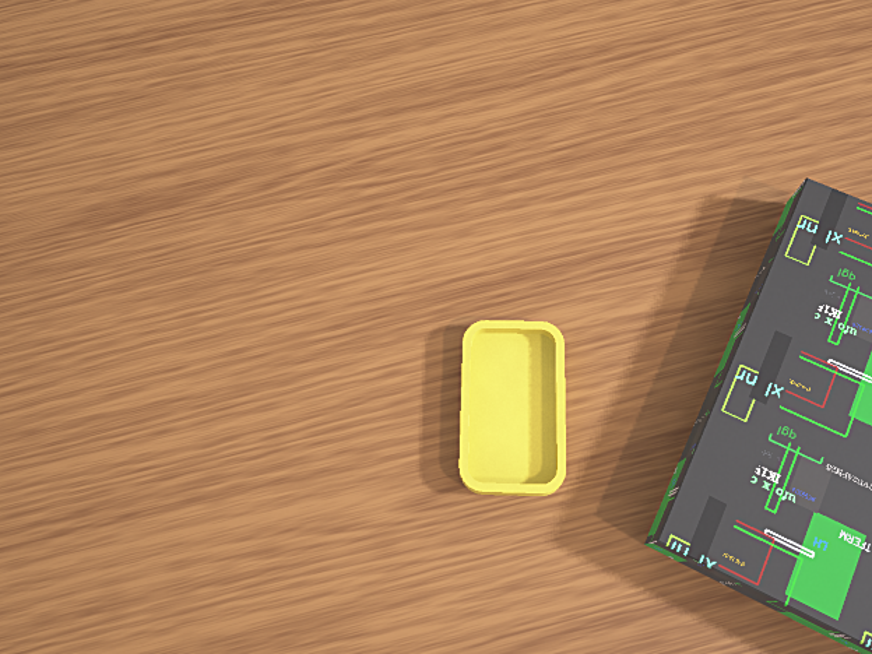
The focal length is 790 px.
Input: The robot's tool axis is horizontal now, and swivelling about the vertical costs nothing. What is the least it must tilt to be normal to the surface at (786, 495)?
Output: 90°
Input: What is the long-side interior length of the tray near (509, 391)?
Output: 3in
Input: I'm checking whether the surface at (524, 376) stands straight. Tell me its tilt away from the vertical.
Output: 90°
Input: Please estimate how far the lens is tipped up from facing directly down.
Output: 19°
